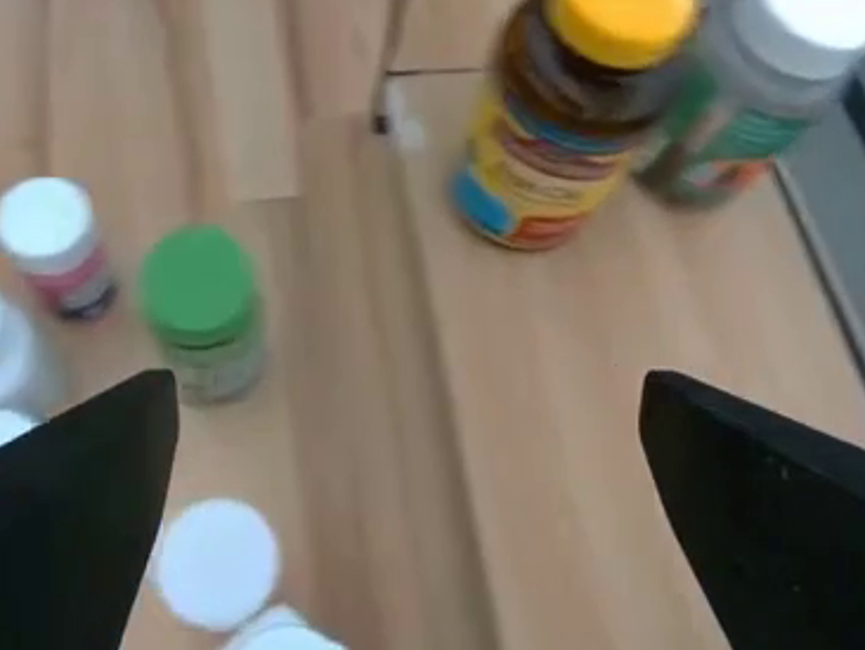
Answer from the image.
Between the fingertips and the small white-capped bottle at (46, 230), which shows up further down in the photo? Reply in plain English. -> The fingertips are further down in the photo.
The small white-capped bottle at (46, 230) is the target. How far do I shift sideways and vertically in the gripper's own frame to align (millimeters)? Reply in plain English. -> To line the gripper up with the small white-capped bottle at (46, 230) in its own frame, it should move 135 mm to the left and 41 mm down.
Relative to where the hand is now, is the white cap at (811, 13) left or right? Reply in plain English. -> Measured against the claw, the white cap at (811, 13) lies right.
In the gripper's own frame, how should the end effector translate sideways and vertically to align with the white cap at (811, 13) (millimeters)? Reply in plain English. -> The alignment correction needed for the white cap at (811, 13) in the tool frame is 167 mm to the right and 44 mm up.
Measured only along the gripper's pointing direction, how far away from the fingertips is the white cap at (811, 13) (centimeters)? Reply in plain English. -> The fingertips would draw even with the white cap at (811, 13) after a forward move of 21.3 cm.
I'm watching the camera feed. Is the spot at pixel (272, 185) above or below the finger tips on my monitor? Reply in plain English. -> In the photo, the spot at pixel (272, 185) is above the finger tips.
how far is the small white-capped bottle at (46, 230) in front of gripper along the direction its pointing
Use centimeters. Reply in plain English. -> The forward offset of the small white-capped bottle at (46, 230) from the gripper's fingertips along the gripper's axis is 20.4 cm.
